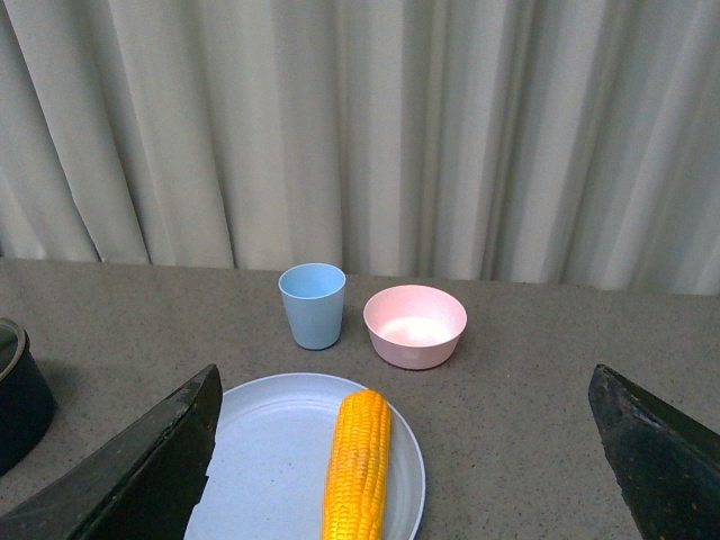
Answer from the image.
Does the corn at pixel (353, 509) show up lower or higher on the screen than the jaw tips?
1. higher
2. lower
2

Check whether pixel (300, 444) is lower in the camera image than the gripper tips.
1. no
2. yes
2

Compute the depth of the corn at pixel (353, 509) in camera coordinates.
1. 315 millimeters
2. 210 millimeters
1

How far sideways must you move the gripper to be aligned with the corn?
left 13 millimeters

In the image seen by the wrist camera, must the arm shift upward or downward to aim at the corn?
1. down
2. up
1

